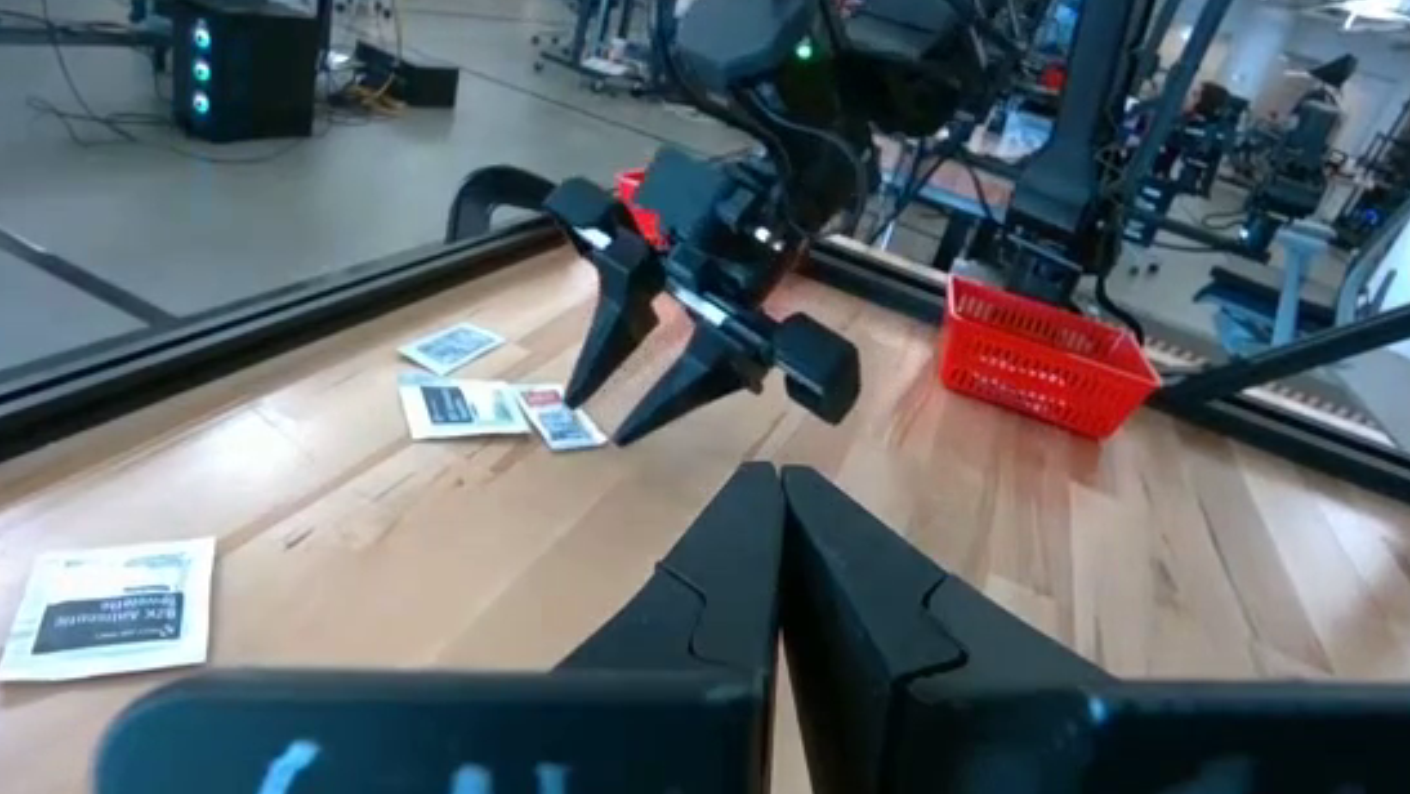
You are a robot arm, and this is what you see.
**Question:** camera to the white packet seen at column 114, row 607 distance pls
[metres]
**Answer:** 0.261 metres

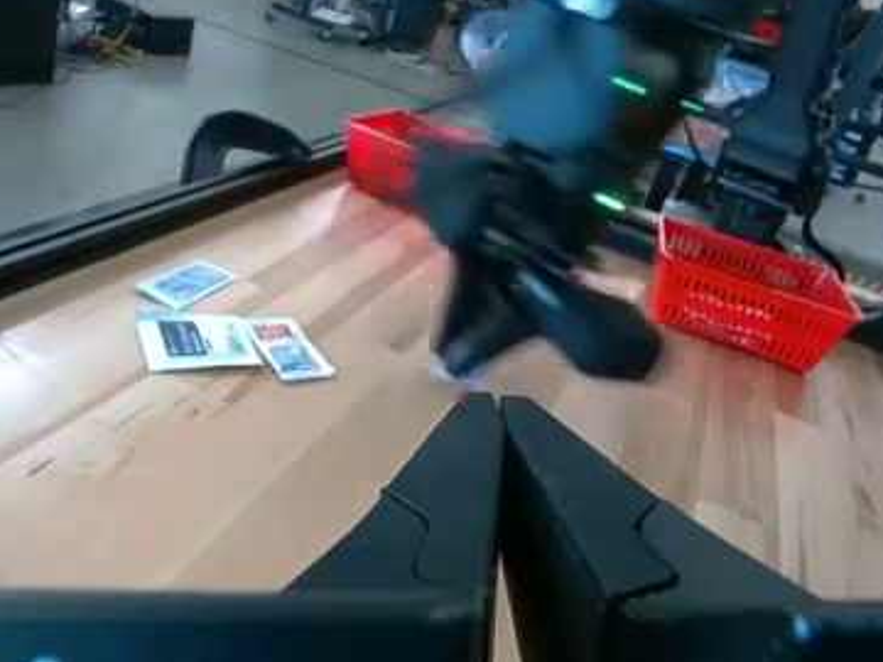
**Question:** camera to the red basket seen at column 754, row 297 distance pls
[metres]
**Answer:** 0.572 metres

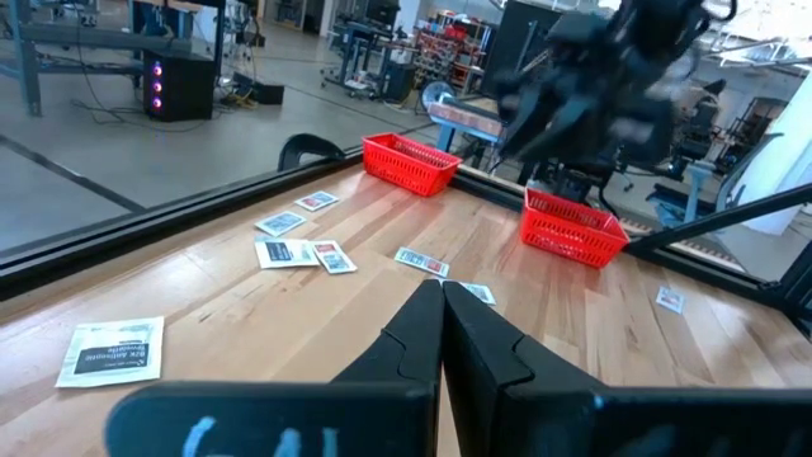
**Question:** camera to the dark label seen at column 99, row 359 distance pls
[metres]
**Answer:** 0.251 metres

